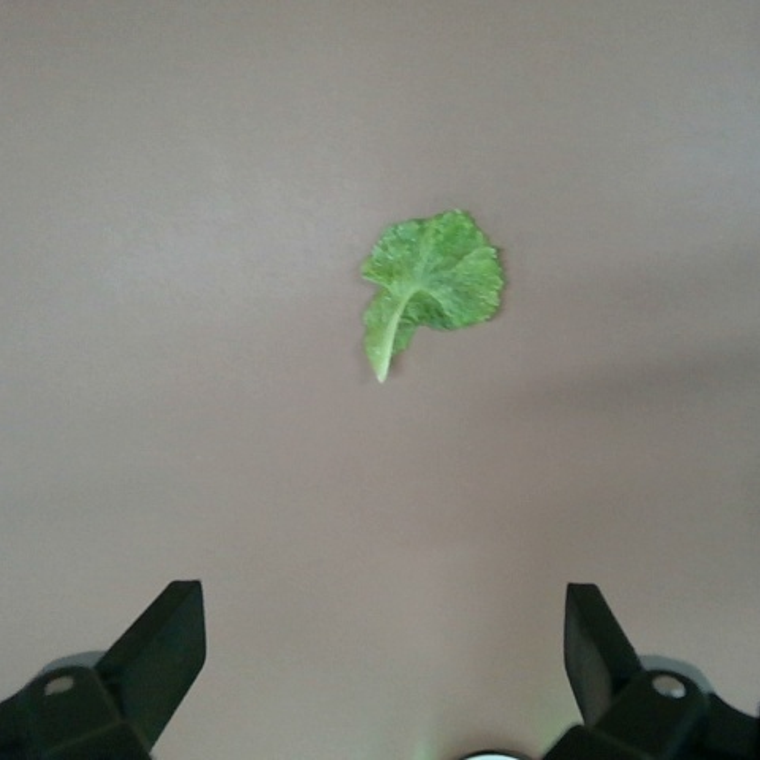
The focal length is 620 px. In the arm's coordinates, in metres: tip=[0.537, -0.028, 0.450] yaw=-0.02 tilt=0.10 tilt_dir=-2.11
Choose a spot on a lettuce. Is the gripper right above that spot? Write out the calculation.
Lettuce: pixel (434, 268)
Where the gripper would land: (434, 371)
Error right in the image ≈ 0.001 m
Error up in the image ≈ 0.100 m
Image right, in the arm's axes = (cos(yaw), sin(yaw)) = (cos(-0.02), sin(-0.02)) = (1.000, -0.020)
Image up, in the arm's axes = (-sin(yaw), cos(yaw)) = (0.020, 1.000)
Move = error right × image right + error up × image up = 0.001 × (1.000, -0.020) + 0.100 × (0.020, 1.000) = (0.003, 0.100) m
New position = tip + move = (0.537, -0.028) + (0.003, 0.100) = (0.540, 0.072) m
Distance to move = √(0.003² + 0.100²) = 0.100 m
Lined up (within 0.02 m)? 0.100 ≥ 0.02, so no
